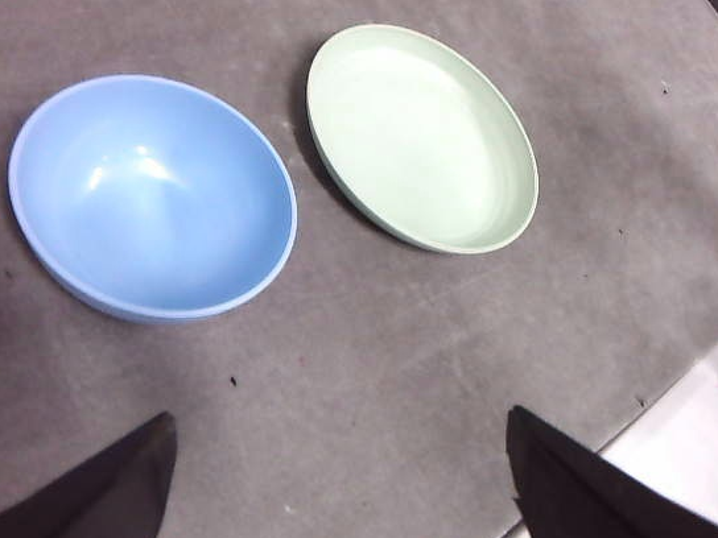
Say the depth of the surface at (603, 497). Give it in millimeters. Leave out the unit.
85
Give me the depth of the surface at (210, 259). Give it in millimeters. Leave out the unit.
334
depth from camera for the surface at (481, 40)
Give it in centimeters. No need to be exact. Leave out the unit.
59
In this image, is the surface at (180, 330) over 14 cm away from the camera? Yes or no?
yes
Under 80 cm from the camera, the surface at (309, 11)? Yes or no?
yes
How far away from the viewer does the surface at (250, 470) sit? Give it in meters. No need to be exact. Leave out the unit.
0.31
